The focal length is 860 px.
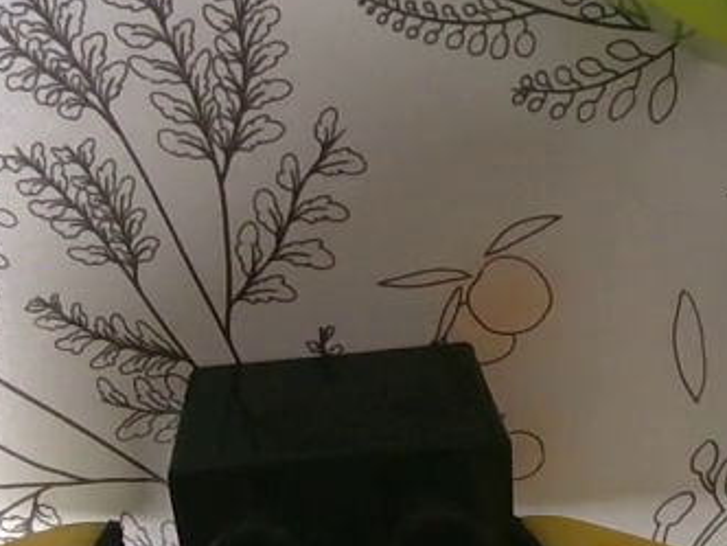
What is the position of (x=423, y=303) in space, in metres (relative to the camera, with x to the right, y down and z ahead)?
(0.006, 0.003, 0.094)

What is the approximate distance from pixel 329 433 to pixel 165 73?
0.125 ft

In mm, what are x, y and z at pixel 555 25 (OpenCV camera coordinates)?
(19, -24, 83)

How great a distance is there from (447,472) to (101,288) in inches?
1.60

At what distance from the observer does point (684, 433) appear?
103mm

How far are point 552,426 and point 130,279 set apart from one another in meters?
0.051

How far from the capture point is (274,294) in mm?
92

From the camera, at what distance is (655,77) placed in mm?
86

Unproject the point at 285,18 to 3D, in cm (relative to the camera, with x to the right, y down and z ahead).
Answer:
(-0.7, -2.4, 8.1)

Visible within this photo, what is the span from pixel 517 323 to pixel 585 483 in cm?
2.3

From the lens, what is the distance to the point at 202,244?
0.089m

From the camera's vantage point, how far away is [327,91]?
0.084m

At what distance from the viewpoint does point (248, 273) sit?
9.1 cm

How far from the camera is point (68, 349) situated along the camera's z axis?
0.304 ft

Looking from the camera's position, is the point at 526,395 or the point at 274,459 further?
the point at 526,395

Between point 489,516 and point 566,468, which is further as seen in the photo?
point 566,468

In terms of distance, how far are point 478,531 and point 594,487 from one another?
1.28 inches

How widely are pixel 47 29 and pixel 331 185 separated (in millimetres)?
32

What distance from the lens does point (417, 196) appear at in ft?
0.291

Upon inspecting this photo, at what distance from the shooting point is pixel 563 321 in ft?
0.314
